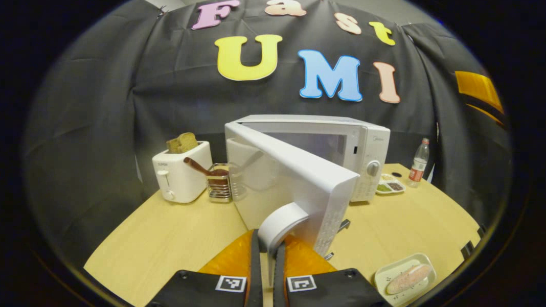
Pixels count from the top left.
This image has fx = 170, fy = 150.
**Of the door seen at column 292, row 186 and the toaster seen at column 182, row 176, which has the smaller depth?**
door

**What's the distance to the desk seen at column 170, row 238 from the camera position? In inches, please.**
11.4

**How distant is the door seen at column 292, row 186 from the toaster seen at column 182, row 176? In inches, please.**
16.3

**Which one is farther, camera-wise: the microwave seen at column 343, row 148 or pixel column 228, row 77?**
pixel column 228, row 77

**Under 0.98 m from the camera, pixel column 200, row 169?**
Yes

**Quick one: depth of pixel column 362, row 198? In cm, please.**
44.2

